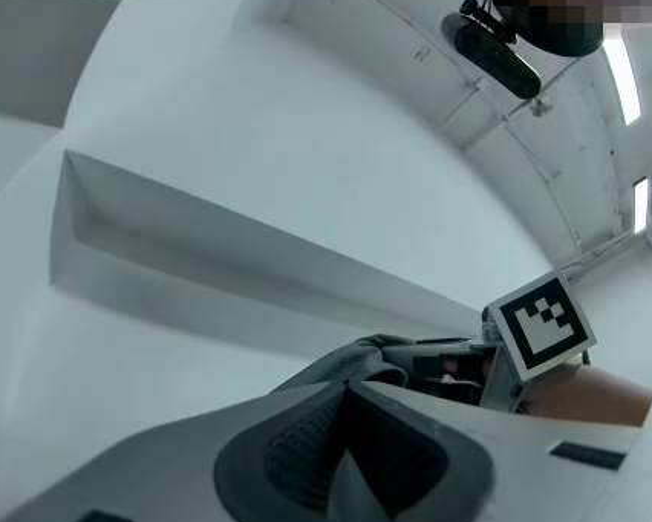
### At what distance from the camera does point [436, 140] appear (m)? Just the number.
1.265

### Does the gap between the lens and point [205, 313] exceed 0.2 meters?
yes

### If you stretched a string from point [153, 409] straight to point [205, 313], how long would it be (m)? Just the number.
0.176

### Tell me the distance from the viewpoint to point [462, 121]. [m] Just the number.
1.426

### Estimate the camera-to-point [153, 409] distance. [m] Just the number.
0.263

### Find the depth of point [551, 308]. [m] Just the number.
0.124

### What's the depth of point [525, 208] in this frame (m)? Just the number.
1.946

